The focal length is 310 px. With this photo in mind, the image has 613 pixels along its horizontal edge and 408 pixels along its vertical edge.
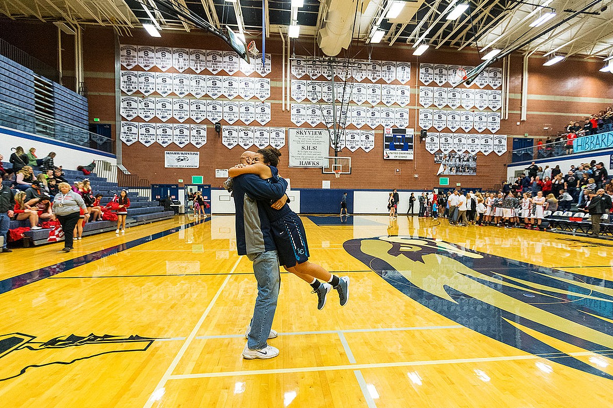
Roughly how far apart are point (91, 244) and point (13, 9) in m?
18.8

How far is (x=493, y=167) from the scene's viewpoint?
2162 cm

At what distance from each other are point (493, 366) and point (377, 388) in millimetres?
952

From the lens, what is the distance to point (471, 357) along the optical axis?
2422 millimetres

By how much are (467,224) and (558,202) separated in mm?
3746

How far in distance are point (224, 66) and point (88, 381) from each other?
821 inches

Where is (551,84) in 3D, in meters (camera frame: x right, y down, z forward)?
(17.13, -8.33, 21.68)

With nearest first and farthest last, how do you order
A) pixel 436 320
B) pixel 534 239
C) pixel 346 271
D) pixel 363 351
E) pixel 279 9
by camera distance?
pixel 363 351 < pixel 436 320 < pixel 346 271 < pixel 534 239 < pixel 279 9

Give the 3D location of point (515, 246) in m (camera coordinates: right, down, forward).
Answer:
(5.25, 1.08, 7.78)

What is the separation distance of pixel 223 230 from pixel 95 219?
4161mm

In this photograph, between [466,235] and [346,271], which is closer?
[346,271]

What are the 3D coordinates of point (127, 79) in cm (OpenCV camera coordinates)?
(-1110, -770, 1924)

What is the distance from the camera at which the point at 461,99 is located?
2136 centimetres

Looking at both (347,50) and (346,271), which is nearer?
(346,271)

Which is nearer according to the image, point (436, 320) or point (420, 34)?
point (436, 320)

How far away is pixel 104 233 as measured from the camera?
410 inches

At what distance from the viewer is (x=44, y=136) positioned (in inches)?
520

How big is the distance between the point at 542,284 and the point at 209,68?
67.9 ft

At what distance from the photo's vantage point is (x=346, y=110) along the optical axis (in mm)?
20717

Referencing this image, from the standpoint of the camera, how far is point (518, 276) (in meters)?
4.76

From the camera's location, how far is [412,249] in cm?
714

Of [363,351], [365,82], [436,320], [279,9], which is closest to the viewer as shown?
[363,351]

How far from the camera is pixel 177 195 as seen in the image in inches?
781
